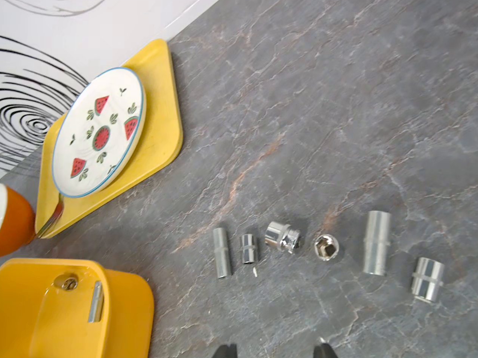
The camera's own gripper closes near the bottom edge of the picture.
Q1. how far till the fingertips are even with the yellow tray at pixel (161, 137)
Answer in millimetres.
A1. 290 mm

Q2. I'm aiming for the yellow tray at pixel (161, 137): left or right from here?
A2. left

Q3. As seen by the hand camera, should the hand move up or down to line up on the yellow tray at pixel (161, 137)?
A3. up

